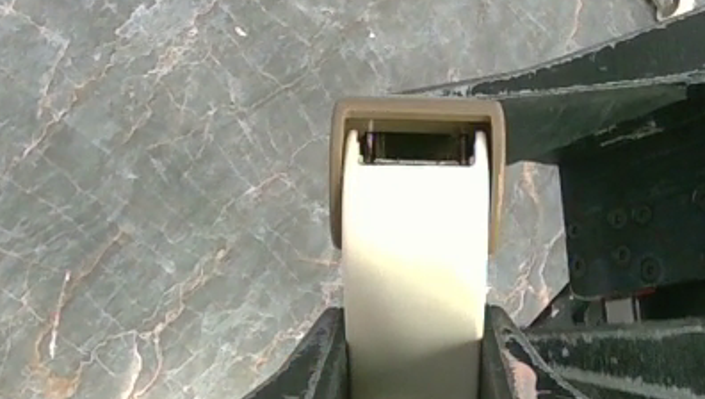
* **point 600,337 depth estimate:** 0.15 m
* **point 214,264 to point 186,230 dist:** 0.02 m
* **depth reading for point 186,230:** 0.35 m
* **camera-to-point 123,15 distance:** 0.35 m
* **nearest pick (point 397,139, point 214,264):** point 397,139
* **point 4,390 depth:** 0.29 m
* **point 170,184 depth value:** 0.35 m
